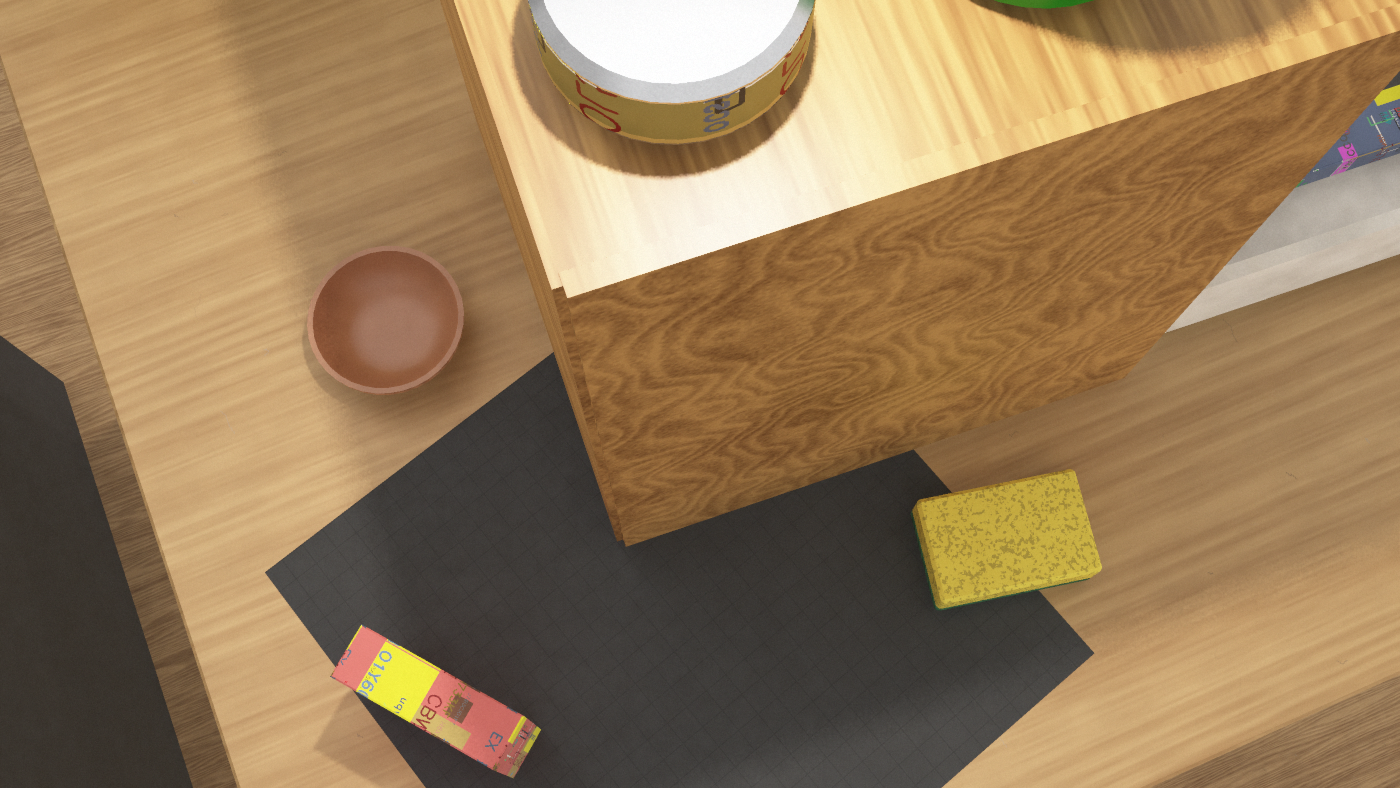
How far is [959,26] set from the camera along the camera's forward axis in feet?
1.570

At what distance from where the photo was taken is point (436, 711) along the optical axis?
2.343 ft

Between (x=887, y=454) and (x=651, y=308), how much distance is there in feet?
1.191

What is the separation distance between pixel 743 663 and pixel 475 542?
15.5 cm

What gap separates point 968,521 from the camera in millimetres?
796

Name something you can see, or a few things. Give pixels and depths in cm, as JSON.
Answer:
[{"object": "box", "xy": [436, 702], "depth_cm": 71.5}, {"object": "bowl", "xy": [386, 320], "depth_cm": 85.2}]

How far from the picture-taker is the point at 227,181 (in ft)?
2.886

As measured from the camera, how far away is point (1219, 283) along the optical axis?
2.562 ft

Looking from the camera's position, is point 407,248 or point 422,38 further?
point 422,38

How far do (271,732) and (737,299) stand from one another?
422mm

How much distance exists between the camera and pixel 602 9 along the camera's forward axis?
0.441m

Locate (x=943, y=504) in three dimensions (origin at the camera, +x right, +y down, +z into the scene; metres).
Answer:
(0.126, 0.057, 0.799)

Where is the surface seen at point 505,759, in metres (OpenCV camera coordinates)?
(-0.091, 0.172, 0.726)

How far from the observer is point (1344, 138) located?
33.62 inches

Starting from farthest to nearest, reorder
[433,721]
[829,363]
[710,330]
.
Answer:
1. [433,721]
2. [829,363]
3. [710,330]

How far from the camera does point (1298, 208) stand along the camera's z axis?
86.3 cm

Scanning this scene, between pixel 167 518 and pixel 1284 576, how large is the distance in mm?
593

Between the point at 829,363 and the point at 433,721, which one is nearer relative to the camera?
the point at 829,363
